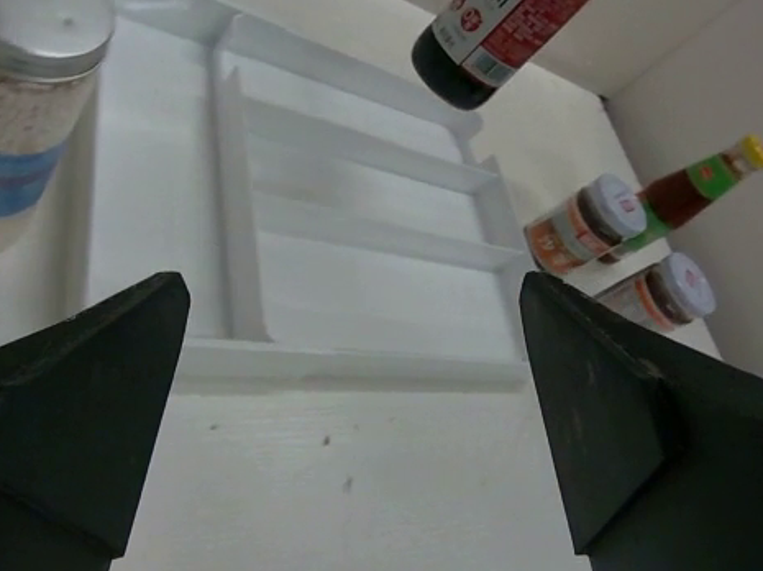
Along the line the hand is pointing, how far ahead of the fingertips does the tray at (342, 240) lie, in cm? That'd be 19.7 centimeters.
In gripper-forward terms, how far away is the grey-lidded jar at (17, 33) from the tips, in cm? 10.5 centimeters along the approach axis.
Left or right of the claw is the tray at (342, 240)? Hmm, left.
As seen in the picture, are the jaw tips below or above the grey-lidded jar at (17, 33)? The jaw tips appear below the grey-lidded jar at (17, 33) in the picture.
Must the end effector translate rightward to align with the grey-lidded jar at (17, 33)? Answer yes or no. No.
